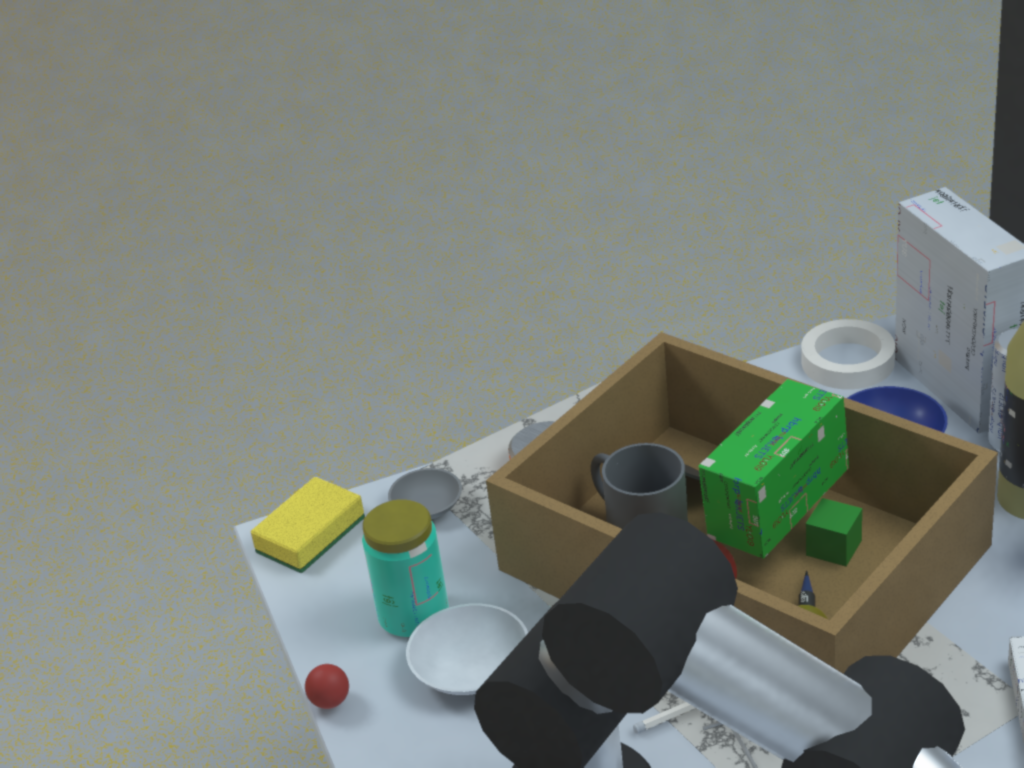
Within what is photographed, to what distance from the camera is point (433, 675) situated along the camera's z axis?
1.753m

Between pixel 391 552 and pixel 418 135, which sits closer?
pixel 391 552

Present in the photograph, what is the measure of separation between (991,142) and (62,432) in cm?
194.0

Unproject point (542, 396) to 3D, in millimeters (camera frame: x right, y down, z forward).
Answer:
(53, 22, 3179)

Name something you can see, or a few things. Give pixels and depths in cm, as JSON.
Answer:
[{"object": "jar", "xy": [403, 565], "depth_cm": 174.6}, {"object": "pencil", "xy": [662, 717], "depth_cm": 167.5}]

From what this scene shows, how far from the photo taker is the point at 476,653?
1775 mm

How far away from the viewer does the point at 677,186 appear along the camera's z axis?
3.712 m

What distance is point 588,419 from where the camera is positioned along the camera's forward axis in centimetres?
189.4

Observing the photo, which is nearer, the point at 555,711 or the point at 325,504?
the point at 555,711

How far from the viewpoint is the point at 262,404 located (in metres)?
3.248

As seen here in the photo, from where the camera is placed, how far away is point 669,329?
3.304 meters

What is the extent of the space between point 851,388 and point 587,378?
1.176 m

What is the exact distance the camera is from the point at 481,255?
11.735 ft

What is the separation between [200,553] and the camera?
2933mm

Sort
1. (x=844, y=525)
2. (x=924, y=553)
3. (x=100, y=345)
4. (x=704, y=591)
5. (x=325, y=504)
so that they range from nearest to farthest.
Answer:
(x=704, y=591) < (x=924, y=553) < (x=844, y=525) < (x=325, y=504) < (x=100, y=345)

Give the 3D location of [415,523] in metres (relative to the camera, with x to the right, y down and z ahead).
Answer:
(-0.093, 0.135, 1.753)

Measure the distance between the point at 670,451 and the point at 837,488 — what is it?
0.194m

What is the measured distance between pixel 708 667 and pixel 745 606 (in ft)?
0.935
